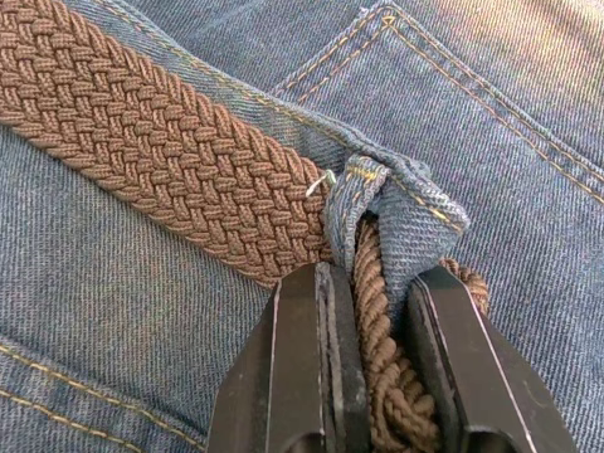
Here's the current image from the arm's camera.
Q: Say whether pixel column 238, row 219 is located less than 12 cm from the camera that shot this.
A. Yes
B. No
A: A
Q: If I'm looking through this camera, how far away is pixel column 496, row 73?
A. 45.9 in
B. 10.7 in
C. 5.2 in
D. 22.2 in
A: C
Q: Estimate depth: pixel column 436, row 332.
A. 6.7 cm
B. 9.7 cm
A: A
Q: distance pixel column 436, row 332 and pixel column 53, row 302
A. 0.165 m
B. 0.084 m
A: B
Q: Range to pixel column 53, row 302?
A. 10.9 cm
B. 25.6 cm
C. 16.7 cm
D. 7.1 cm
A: A
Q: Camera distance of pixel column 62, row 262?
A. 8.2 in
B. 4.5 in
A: B
